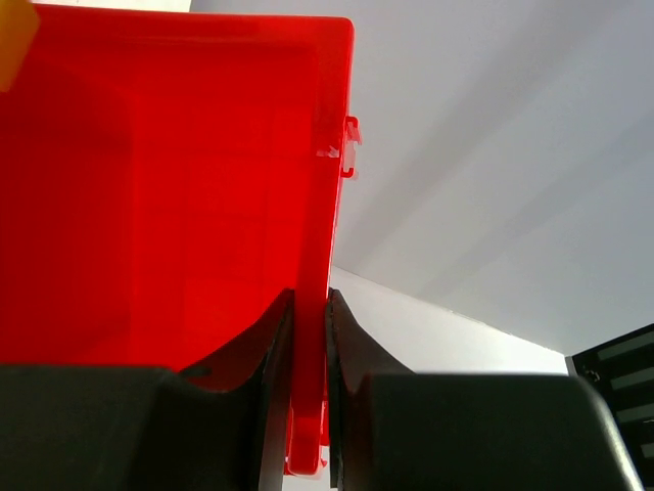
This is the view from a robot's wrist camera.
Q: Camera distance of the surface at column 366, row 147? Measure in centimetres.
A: 53.7 centimetres
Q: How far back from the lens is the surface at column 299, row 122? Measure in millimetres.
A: 181 millimetres
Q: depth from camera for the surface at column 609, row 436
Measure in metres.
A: 0.031 metres
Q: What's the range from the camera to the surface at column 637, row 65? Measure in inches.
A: 16.4 inches
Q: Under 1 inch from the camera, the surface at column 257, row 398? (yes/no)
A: no
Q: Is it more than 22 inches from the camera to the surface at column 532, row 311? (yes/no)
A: yes
